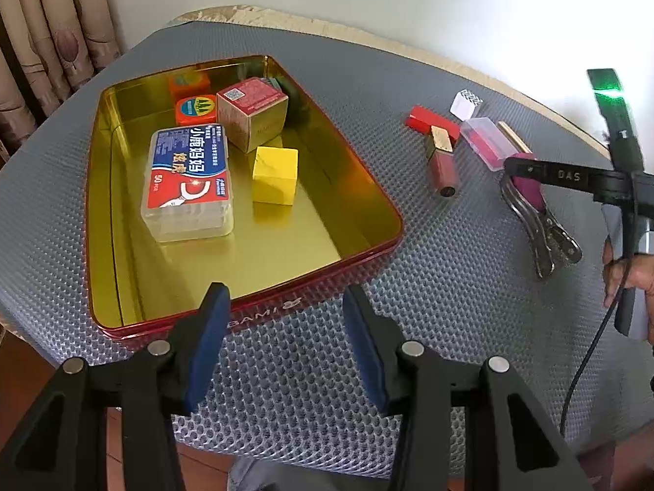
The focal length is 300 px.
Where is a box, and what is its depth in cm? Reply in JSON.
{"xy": [250, 109], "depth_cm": 23.2}
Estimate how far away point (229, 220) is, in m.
0.21
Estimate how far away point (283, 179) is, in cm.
21.4
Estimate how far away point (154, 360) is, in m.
0.07
